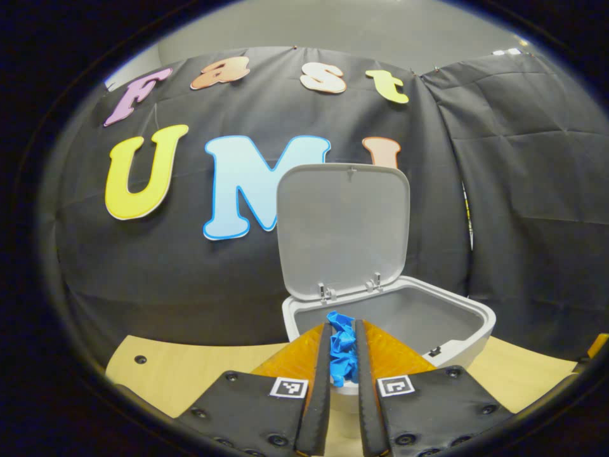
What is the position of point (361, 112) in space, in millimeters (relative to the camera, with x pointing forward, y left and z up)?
(731, -226, 583)

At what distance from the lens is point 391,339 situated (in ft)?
0.315

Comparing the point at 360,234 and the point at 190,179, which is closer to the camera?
the point at 360,234

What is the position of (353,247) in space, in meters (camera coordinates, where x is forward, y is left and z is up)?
(0.329, -0.082, -0.037)

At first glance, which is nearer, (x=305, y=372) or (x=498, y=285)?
(x=305, y=372)

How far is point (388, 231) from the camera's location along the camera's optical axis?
1.132 ft

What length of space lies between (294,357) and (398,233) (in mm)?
332

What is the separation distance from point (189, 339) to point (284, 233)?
1.998ft

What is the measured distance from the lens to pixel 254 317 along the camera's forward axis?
570 mm

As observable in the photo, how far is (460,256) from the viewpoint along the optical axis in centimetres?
73.0

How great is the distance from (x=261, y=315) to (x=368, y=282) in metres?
0.398

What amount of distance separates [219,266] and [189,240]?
0.128m

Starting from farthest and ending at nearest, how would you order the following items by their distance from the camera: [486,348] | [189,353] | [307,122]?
[307,122]
[189,353]
[486,348]

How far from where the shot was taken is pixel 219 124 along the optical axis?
0.585m

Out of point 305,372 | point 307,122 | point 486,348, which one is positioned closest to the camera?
point 305,372

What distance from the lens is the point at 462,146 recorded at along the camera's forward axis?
73.7cm

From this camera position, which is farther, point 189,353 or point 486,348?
point 189,353

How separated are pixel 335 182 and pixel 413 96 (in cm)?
113.5

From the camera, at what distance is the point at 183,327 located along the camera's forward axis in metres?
0.517

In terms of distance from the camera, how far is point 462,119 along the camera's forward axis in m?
0.708

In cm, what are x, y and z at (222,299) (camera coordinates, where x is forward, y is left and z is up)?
(55.2, 26.0, -24.1)

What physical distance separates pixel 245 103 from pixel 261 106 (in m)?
0.071

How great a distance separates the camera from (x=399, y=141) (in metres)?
0.775
